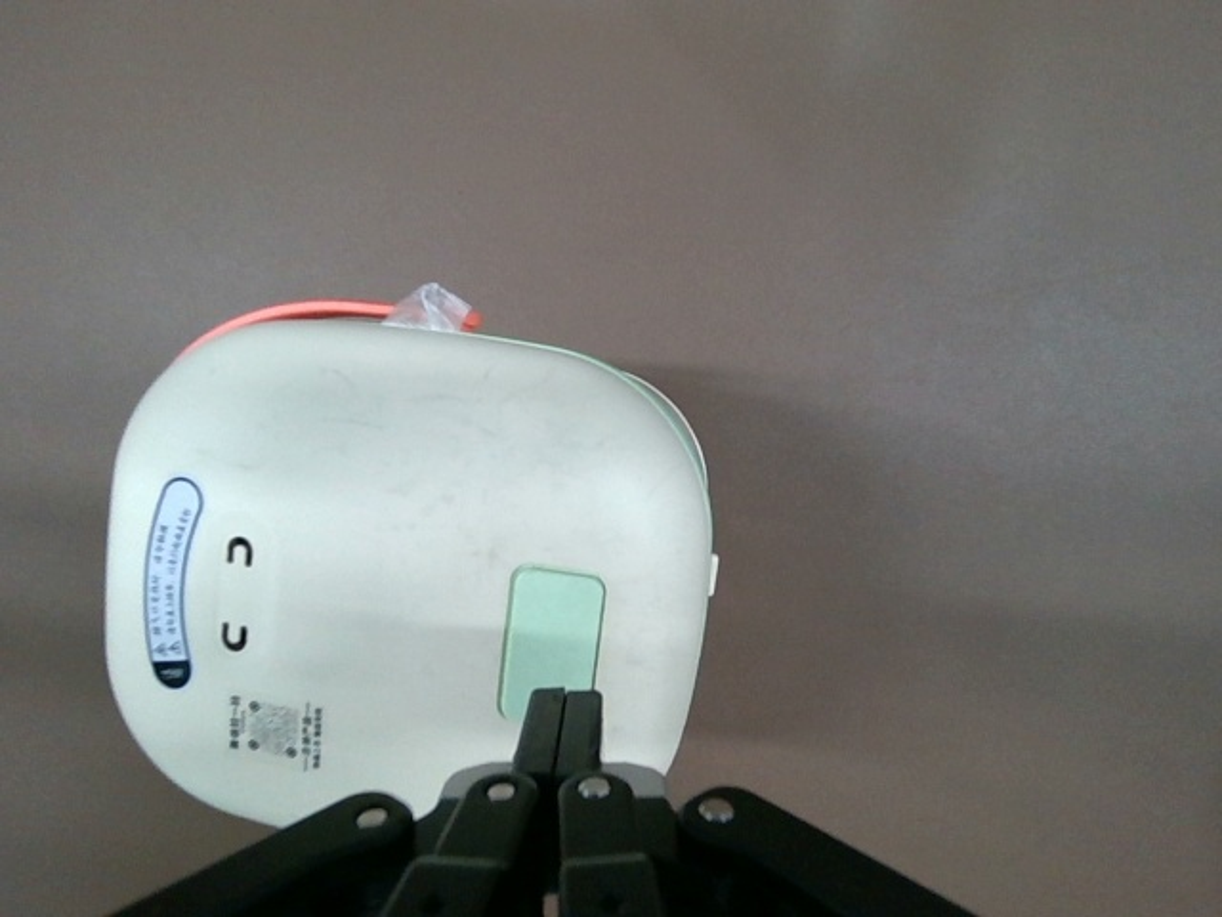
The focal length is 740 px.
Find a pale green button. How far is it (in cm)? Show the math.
Pixel: (554, 625)
Edge pixels: (504, 640), (596, 652)
Apparent span = sqrt((596 - 504)^2 + (652 - 640)^2) = 93 px
True span: about 2.6 cm
Depth = focal length * true span / apparent span = 740 * 2.6 / 93 = 20.7 cm
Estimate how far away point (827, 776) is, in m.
0.38
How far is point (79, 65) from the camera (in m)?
0.41
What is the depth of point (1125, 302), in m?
0.34
